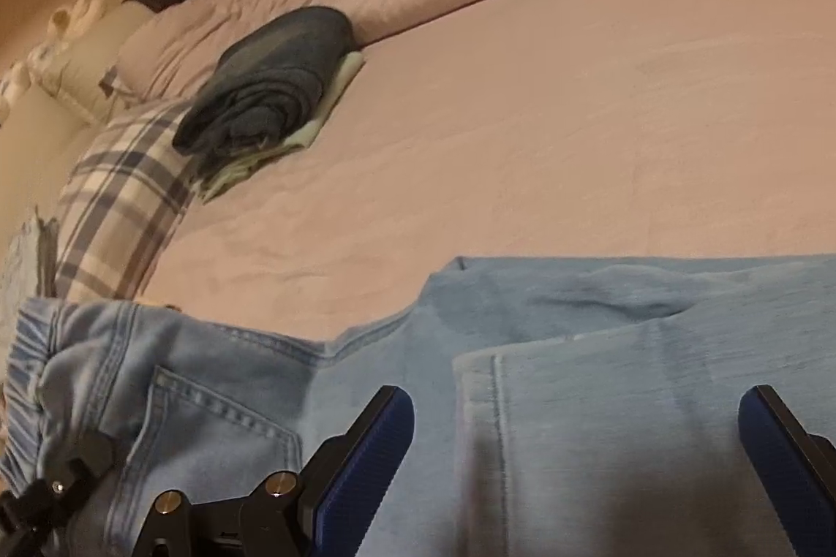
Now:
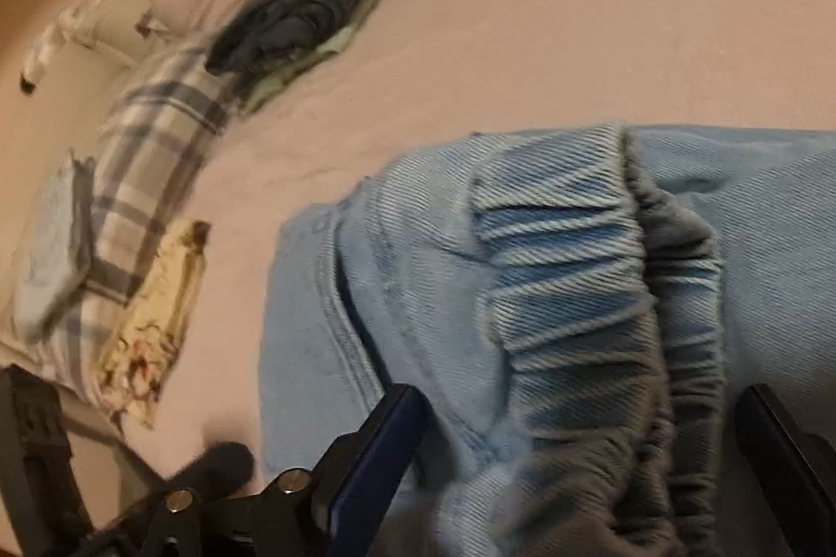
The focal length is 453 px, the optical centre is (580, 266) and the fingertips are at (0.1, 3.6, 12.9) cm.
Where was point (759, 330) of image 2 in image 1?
[714, 420]
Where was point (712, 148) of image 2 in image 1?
[671, 279]
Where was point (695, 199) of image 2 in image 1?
[660, 323]
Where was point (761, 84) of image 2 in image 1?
[711, 212]
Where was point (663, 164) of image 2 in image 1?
[632, 293]
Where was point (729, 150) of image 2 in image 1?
[686, 280]
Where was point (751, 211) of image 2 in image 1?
[706, 331]
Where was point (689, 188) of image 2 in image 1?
[653, 312]
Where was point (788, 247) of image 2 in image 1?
[736, 357]
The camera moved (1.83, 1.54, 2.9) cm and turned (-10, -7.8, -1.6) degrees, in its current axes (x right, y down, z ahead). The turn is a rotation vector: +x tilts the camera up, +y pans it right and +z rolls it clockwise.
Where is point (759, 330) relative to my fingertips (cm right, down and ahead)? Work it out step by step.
Match in image 1: (714, 420)
Lens distortion: too large to triangulate
Depth by eye ≈ 10.9 cm
Right of the camera ≈ 4.6 cm
Down from the camera ≈ 1.6 cm
Offset = (right, down, depth) - fingertips = (4.6, 1.6, 10.9) - (0.1, 3.6, 12.9) = (4.5, -2.0, -2.0) cm
Would closing now pinch that exact spot? no
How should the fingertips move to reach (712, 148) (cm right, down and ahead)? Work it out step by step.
Match in image 1: (671, 279)
Lens distortion: too large to triangulate
Depth by eye ≈ 12.7 cm
Right of the camera ≈ 3.9 cm
Down from the camera ≈ -3.5 cm
Offset = (right, down, depth) - fingertips = (3.9, -3.5, 12.7) - (0.1, 3.6, 12.9) = (3.8, -7.1, -0.2) cm
Would closing now pinch that exact spot? no
